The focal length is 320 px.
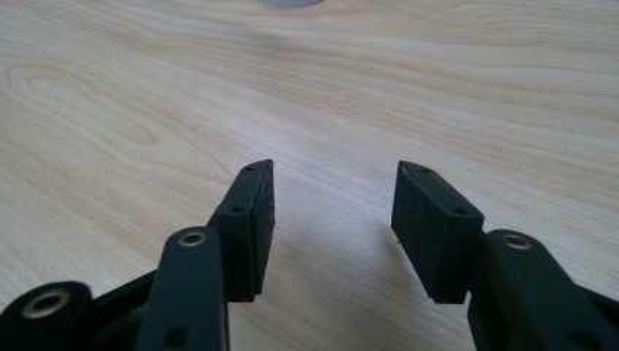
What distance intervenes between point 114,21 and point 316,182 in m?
0.183

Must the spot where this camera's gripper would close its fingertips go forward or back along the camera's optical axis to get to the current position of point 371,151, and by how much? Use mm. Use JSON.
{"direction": "forward", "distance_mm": 22}

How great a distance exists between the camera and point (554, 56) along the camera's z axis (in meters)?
0.154

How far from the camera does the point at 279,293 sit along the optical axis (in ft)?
0.350

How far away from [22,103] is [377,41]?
0.195 meters

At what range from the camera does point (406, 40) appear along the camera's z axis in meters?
0.170

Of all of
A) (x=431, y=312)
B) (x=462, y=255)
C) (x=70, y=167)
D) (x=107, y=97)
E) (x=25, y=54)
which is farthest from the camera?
(x=25, y=54)

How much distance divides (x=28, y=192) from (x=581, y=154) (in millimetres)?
232

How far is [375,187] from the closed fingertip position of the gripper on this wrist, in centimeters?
2.2

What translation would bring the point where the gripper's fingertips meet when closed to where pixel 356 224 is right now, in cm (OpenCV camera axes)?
(0.9, 1.2, 0.5)

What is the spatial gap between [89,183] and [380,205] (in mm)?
124

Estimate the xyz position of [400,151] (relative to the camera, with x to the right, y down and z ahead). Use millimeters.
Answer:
(38, -10, 133)

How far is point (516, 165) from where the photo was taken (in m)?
0.125

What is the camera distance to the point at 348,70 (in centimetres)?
16.1

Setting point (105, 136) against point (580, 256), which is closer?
point (580, 256)

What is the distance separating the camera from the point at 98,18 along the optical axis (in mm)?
210

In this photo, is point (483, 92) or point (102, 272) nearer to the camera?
point (102, 272)

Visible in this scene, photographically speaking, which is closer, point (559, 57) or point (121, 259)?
point (121, 259)

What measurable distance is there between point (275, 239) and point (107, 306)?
0.204 ft

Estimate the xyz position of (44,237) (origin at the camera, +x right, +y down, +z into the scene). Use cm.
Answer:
(-10.5, 2.5, 12.6)

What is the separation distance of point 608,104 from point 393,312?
0.431ft

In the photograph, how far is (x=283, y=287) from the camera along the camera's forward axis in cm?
10.8

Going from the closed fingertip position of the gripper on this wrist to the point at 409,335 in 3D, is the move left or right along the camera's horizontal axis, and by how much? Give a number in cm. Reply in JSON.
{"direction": "right", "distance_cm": 2.2}

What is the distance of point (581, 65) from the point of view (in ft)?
0.491

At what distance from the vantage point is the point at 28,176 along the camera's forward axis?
143mm

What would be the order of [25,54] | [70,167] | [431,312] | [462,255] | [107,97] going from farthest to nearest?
[25,54]
[107,97]
[70,167]
[431,312]
[462,255]

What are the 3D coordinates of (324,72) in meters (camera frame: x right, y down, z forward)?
(0.008, -0.052, 0.162)
